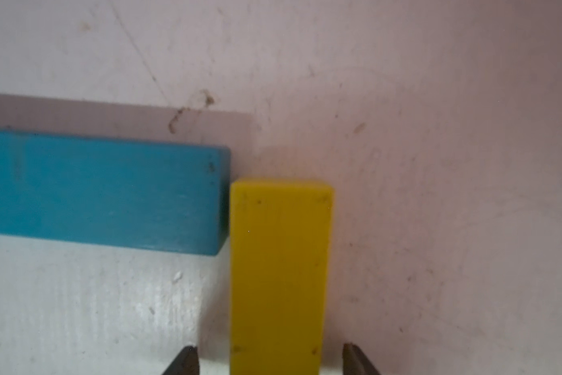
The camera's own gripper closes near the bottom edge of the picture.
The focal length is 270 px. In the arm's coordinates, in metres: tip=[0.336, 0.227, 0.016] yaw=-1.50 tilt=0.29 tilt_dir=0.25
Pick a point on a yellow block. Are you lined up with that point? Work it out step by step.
Yellow block: pixel (279, 211)
Where the gripper would land: (278, 361)
Gap right in the image ≈ 0.001 m
Gap up in the image ≈ 0.053 m
Image right, in the arm's axes = (cos(yaw), sin(yaw)) = (cos(-1.50), sin(-1.50)) = (0.071, -0.997)
Image up, in the arm's axes = (-sin(yaw), cos(yaw)) = (0.997, 0.071)
Move = gap right × image right + gap up × image up = 0.001 × (0.071, -0.997) + 0.053 × (0.997, 0.071) = (0.053, 0.003) m
Target = tip + move = (0.336, 0.227) + (0.053, 0.003) = (0.389, 0.230) m
Distance to move = √(0.053² + 0.003²) = 0.053 m
Lined up (within 0.02 m)? 0.053 ≥ 0.02, so no
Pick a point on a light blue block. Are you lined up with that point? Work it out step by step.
Light blue block: pixel (96, 191)
Where the gripper would land: (278, 361)
Gap right in the image ≈ -0.051 m
Gap up in the image ≈ 0.057 m
Image right, in the arm's axes = (cos(yaw), sin(yaw)) = (cos(-1.50), sin(-1.50)) = (0.071, -0.997)
Image up, in the arm's axes = (-sin(yaw), cos(yaw)) = (0.997, 0.071)
Move = gap right × image right + gap up × image up = -0.051 × (0.071, -0.997) + 0.057 × (0.997, 0.071) = (0.053, 0.055) m
Target = tip + move = (0.336, 0.227) + (0.053, 0.055) = (0.389, 0.282) m
Distance to move = √(0.053² + 0.055²) = 0.076 m
Lined up (within 0.02 m)? 0.076 ≥ 0.02, so no
